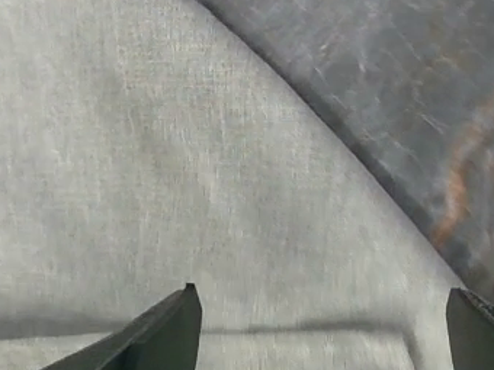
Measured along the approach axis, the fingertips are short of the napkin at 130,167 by 5.0 inches.
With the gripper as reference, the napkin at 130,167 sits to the left.
